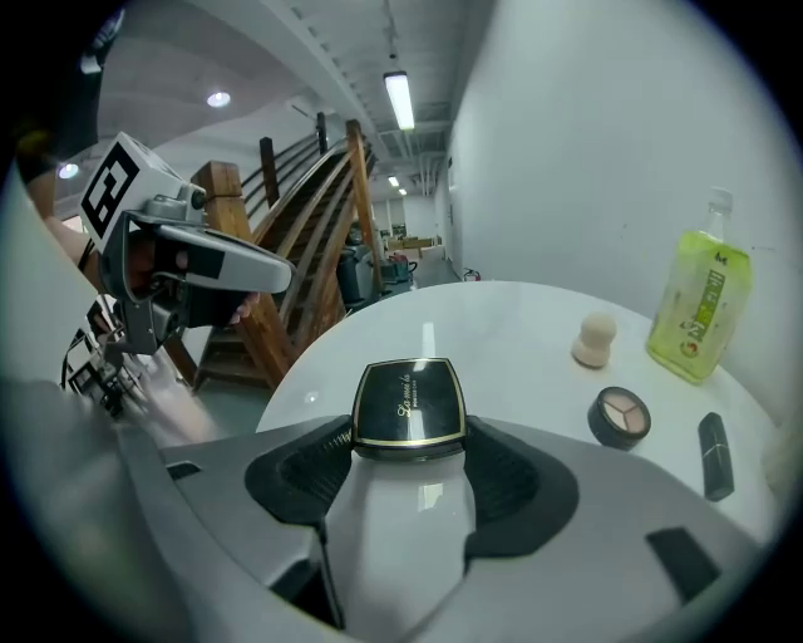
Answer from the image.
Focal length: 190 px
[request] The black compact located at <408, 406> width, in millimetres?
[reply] 51
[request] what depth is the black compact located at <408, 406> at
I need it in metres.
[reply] 0.084
